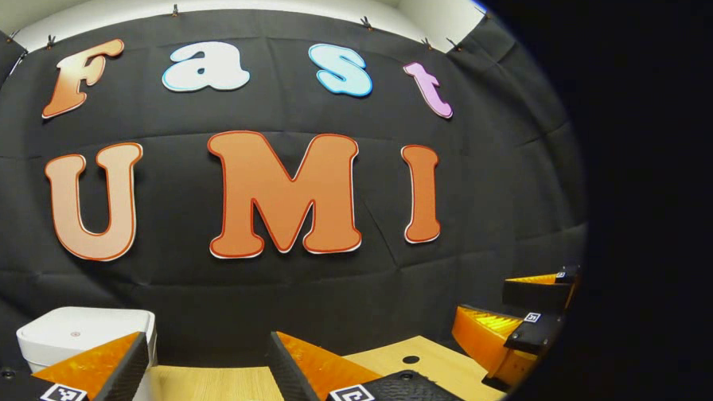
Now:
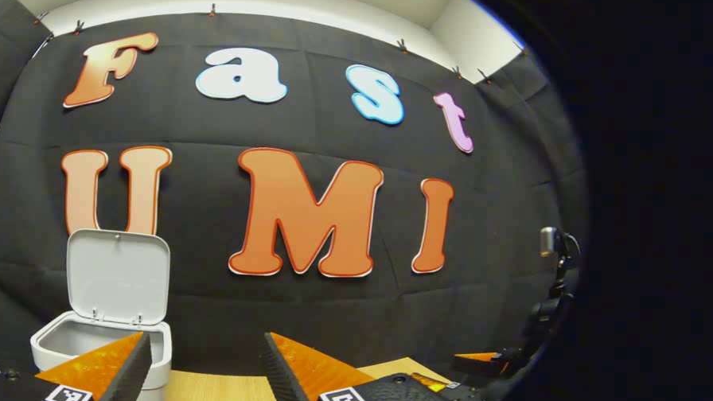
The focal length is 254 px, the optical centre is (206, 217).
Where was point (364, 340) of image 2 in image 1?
[367, 320]
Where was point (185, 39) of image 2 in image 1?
[149, 41]
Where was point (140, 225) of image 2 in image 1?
[121, 220]
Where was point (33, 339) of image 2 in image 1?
[21, 334]
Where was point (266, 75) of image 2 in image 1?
[229, 64]
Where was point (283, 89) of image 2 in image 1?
[246, 75]
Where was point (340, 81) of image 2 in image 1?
[303, 61]
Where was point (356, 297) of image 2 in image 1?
[350, 273]
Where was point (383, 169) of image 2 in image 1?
[357, 139]
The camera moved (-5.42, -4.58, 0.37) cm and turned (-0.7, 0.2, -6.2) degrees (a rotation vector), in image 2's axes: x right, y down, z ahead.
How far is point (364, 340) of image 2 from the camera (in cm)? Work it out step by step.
Same point in image 1: (367, 320)
Lens distortion: too large to triangulate
Estimated depth: about 56.2 cm
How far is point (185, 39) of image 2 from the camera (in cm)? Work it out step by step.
Same point in image 1: (149, 41)
Lens distortion: too large to triangulate
Estimated depth: about 68.6 cm
